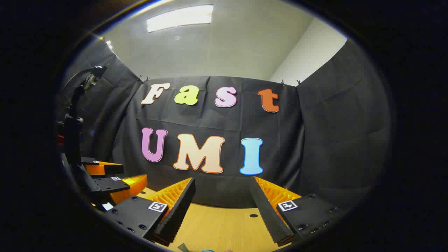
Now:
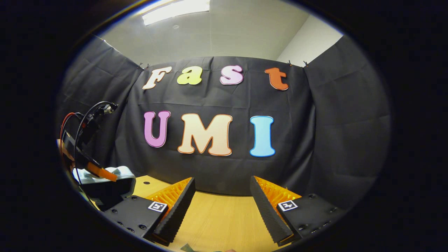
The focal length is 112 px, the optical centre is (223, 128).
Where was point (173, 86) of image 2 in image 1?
[171, 105]
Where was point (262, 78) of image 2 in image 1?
[255, 100]
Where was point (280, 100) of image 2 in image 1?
[270, 123]
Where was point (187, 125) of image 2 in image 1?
[182, 144]
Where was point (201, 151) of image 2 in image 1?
[194, 168]
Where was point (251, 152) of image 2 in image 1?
[241, 170]
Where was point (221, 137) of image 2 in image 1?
[213, 157]
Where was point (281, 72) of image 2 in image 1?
[273, 93]
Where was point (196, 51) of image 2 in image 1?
[195, 65]
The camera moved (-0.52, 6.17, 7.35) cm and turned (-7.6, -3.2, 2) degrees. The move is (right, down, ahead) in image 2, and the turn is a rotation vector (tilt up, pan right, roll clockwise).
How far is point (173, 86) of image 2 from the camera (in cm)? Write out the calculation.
In image 1: (171, 105)
Lens distortion: too large to triangulate
Depth by eye ~ 84.2 cm
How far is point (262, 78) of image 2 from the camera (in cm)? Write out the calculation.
In image 1: (255, 100)
Lens distortion: too large to triangulate
Depth by eye ~ 84.0 cm
